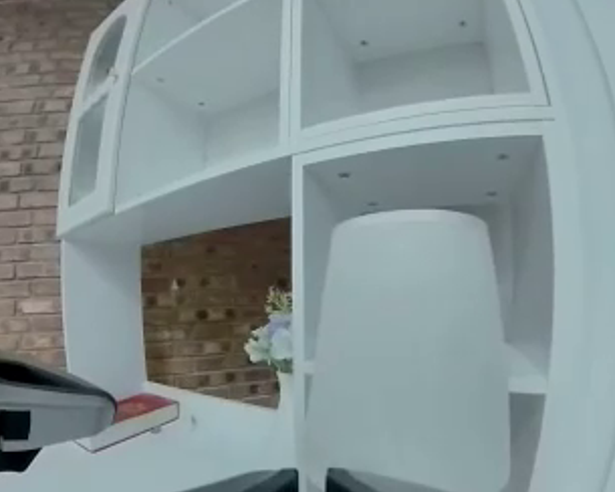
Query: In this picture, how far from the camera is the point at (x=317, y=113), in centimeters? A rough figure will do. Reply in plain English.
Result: The point at (x=317, y=113) is at a depth of 41 centimetres.
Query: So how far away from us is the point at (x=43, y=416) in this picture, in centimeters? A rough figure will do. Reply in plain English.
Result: The z-distance from the camera to the point at (x=43, y=416) is 12 centimetres.
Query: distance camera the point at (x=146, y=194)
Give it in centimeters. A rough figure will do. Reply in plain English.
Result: The estimated depth of the point at (x=146, y=194) from the camera is 51 centimetres.
